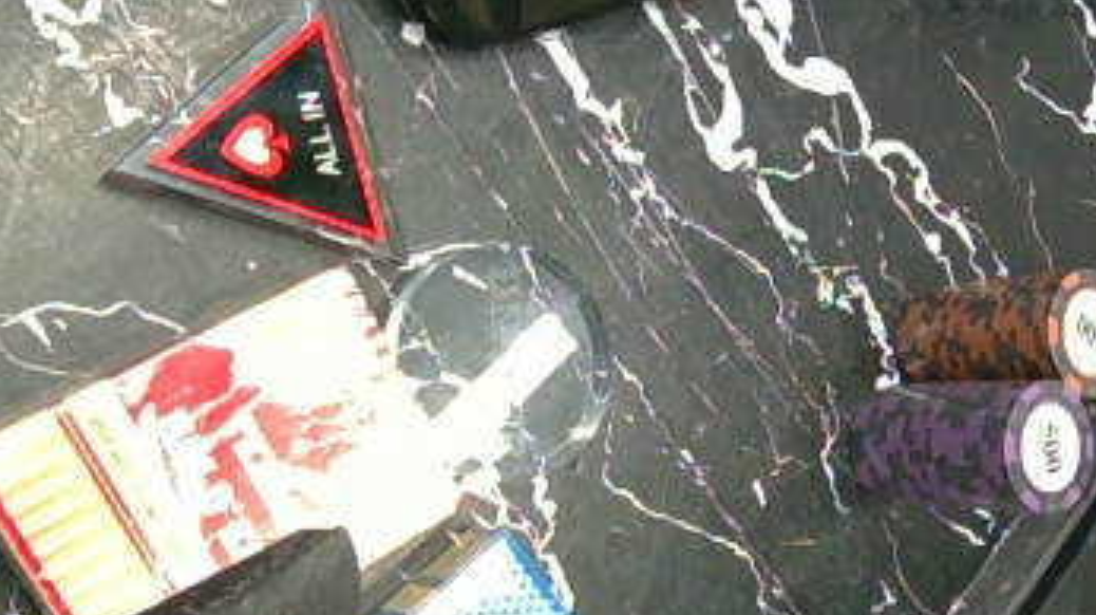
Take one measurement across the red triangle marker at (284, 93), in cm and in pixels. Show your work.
True size ≈ 5.2 cm
Edge pixels: (251, 216), (307, 11)
Size in pixels = sqrt((307 - 251)^2 + (216 - 11)^2) = 213 px
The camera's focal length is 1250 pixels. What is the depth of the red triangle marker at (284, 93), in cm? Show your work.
Distance from the camera = focal length * true size / size in pixels = 1250 * 5.2 / 213 = 30.5 cm
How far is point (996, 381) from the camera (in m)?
0.39
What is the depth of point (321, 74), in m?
0.30
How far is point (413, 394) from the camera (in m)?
0.32
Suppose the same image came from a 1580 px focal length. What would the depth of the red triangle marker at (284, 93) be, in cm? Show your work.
Distance from the camera = focal length * true size / size in pixels = 1580 * 5.2 / 213 = 38.6 cm
